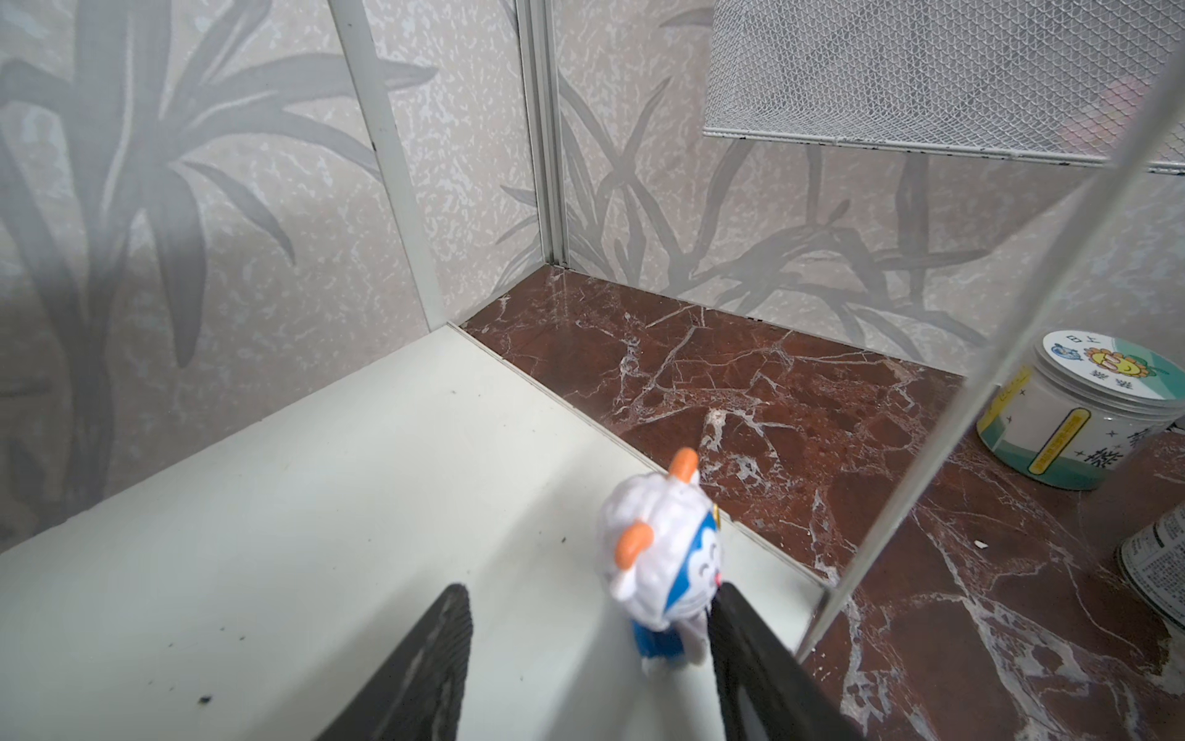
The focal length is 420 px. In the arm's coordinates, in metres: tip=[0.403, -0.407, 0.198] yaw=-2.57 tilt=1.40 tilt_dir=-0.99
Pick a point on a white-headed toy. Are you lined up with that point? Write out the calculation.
White-headed toy: at (660, 518)
Going straight down, the gripper lands at: (591, 652)
Error right in the picture ≈ 0.017 m
Error up in the picture ≈ 0.006 m
Picture right, in the arm's axes = (cos(yaw), sin(yaw)) = (cos(-2.57), sin(-2.57)) = (-0.841, -0.541)
Picture up, in the arm's axes = (-sin(yaw), cos(yaw)) = (0.541, -0.841)
Move = error right × picture right + error up × picture up = 0.017 × (-0.841, -0.541) + 0.006 × (0.541, -0.841) = (-0.011, -0.014) m
New position = tip + move = (0.403, -0.407) + (-0.011, -0.014) = (0.392, -0.421) m
Length of the move = √((-0.011)² + (-0.014)²) = 0.018 m
Lined up (within 0.02 m)? 0.018 < 0.02, so yes
